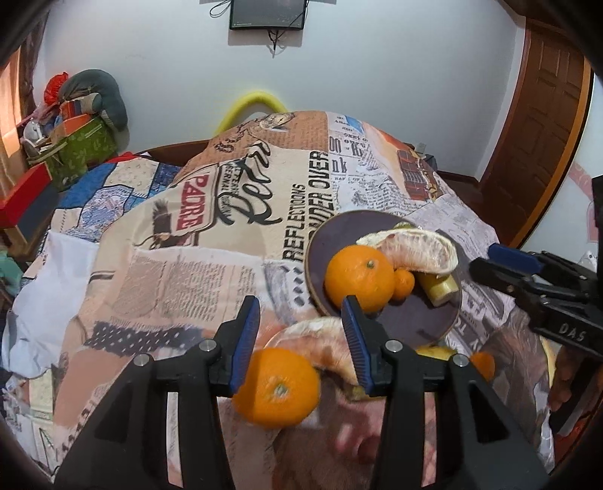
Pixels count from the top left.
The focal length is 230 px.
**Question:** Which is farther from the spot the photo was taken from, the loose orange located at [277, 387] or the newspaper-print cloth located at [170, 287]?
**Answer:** the newspaper-print cloth

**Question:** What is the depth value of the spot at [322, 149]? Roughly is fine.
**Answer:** 492 mm

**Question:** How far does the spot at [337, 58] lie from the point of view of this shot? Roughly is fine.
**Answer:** 1042 mm

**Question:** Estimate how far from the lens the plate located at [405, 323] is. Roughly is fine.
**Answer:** 215 mm

